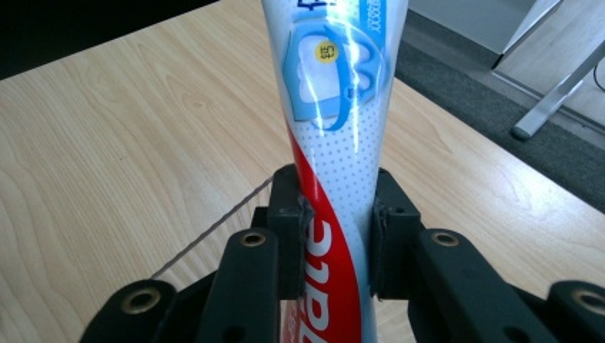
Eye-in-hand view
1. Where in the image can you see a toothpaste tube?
336,143
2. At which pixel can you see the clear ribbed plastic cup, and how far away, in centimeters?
The camera can't see the clear ribbed plastic cup from here.
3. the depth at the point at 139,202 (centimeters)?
26.1cm
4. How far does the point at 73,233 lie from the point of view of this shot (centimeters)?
24.3cm
